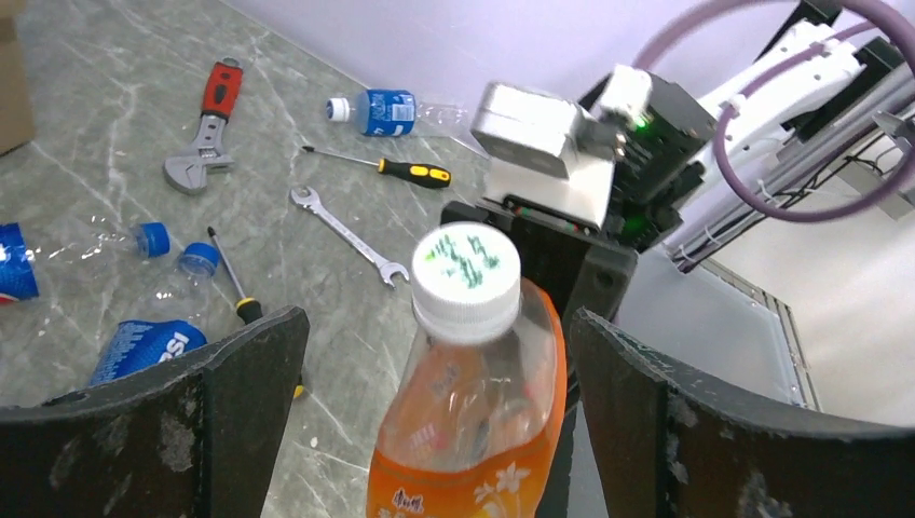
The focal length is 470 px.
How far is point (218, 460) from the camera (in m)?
0.09
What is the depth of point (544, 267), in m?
0.23
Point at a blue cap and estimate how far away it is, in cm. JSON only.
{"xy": [153, 243], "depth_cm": 40.8}
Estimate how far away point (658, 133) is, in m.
0.24
